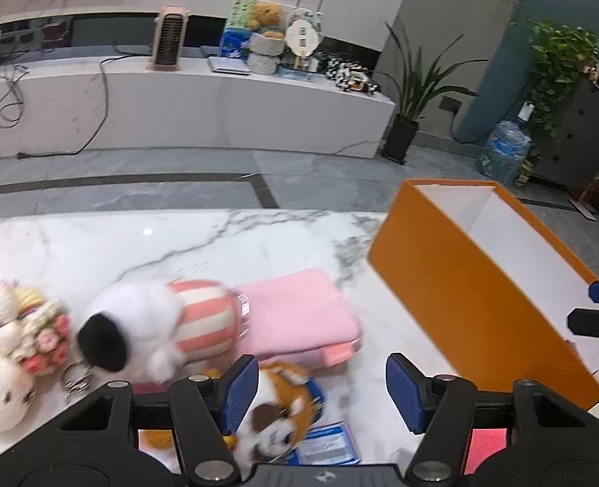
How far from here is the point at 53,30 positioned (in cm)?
109.1

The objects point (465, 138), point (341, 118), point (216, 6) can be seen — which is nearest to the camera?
point (216, 6)

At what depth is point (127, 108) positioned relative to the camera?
1191 mm

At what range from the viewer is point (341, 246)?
18.28 inches

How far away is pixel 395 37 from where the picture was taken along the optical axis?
1549 mm

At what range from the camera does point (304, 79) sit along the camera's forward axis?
4.812ft

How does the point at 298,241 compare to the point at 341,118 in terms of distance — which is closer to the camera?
the point at 298,241

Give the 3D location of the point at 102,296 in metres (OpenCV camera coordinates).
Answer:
(-0.123, 0.031, 0.207)

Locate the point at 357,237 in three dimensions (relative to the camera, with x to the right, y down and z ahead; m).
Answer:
(0.077, -0.009, 0.491)

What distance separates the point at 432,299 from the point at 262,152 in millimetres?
1261

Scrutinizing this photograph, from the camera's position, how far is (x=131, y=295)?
0.685 ft

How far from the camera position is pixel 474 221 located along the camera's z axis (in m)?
0.536

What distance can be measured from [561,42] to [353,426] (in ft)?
8.386

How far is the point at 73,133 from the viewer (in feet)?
3.794

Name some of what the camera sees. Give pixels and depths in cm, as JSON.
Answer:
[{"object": "striped hat", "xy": [207, 319], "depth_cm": 22.4}, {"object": "pink pouch", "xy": [298, 320], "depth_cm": 29.9}, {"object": "orange box", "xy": [462, 310], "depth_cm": 34.1}, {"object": "blue card", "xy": [328, 444], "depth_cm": 25.9}]

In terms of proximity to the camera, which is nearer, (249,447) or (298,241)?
(249,447)

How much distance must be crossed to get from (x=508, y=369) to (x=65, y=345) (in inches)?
15.04

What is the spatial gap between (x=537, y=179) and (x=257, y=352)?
3093 millimetres
